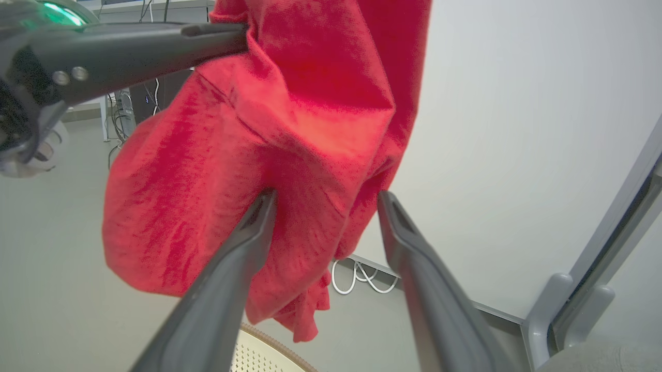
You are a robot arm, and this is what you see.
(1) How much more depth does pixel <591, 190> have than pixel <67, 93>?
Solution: 36.4 centimetres
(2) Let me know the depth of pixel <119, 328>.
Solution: 57.5 centimetres
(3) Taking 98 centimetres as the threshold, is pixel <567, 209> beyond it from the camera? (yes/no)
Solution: no
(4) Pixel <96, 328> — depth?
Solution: 57.0 centimetres
